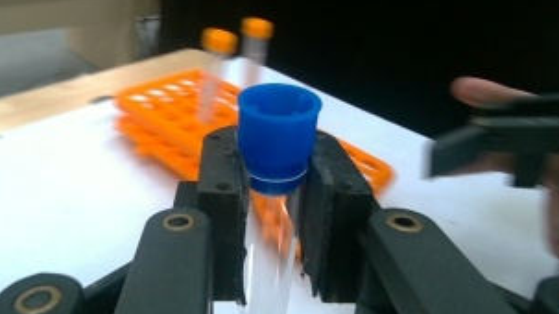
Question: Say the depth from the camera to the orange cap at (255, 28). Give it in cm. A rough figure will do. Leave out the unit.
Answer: 36

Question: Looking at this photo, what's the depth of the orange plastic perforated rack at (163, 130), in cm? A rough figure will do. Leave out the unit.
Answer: 35

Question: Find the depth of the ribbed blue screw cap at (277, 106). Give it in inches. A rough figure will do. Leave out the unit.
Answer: 4

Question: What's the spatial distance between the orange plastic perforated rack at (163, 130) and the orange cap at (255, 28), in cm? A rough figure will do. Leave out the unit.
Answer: 12

